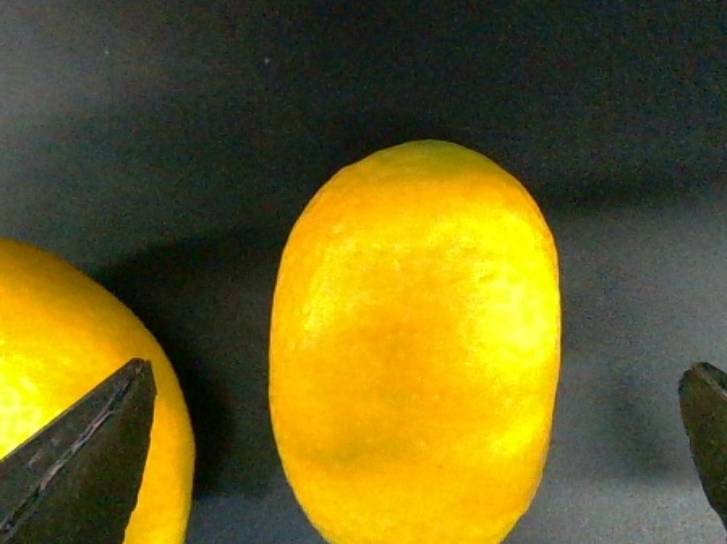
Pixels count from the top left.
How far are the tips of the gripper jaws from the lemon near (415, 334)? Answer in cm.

0.8 cm.

